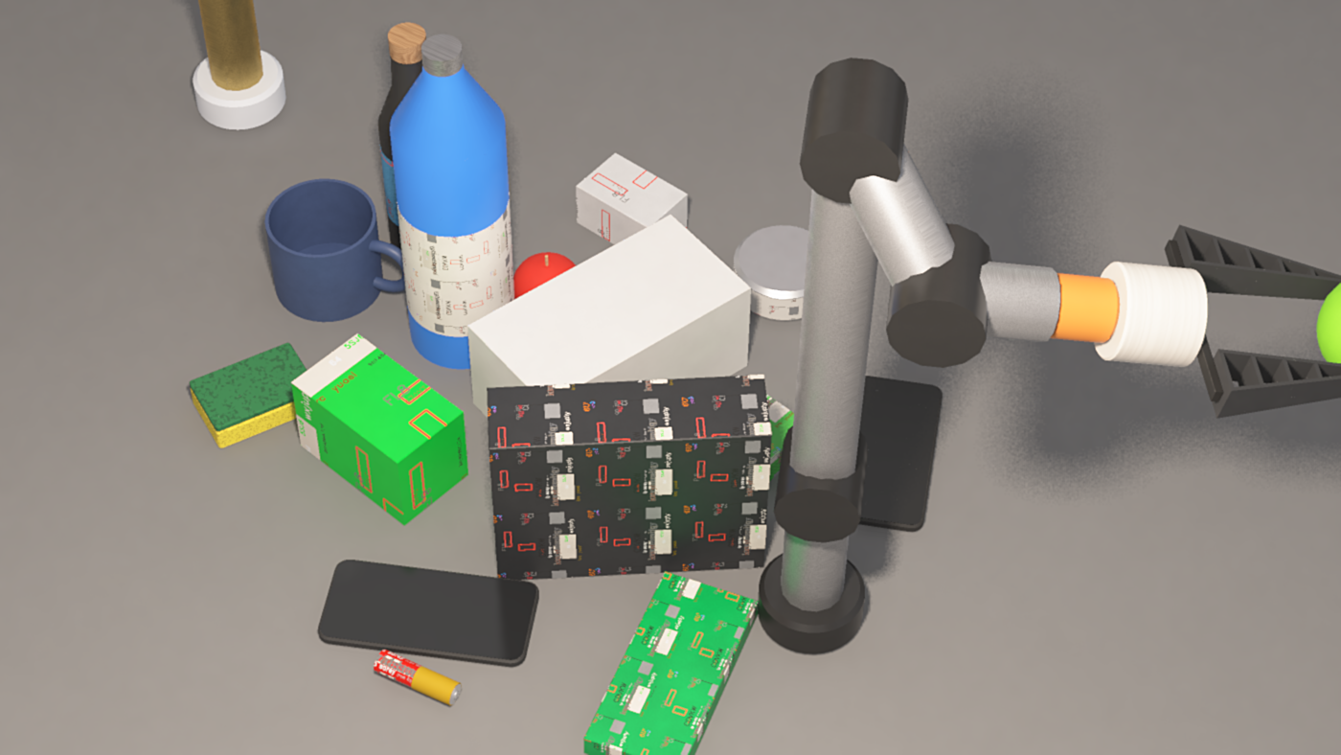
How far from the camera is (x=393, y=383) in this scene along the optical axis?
1.984 meters

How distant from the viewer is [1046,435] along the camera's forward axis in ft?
6.752

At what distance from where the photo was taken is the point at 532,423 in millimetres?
1852

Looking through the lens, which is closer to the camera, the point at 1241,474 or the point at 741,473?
the point at 741,473

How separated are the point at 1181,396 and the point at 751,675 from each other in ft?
1.485

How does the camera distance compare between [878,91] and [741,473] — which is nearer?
[878,91]

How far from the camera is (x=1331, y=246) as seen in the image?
2.201 meters

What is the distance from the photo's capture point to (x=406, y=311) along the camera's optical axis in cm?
214.0

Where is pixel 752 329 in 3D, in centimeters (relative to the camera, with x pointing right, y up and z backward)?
(6.8, 4.0, -213.1)

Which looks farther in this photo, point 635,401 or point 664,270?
point 664,270

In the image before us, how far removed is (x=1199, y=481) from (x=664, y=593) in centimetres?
44.5

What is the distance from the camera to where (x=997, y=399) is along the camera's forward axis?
208.3 cm

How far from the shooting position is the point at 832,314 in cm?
165.4

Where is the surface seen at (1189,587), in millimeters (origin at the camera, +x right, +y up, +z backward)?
(398, -161, -1959)

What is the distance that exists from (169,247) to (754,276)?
50.4 centimetres

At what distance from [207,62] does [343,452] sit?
0.480 metres

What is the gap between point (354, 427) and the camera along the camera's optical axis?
1.954 meters
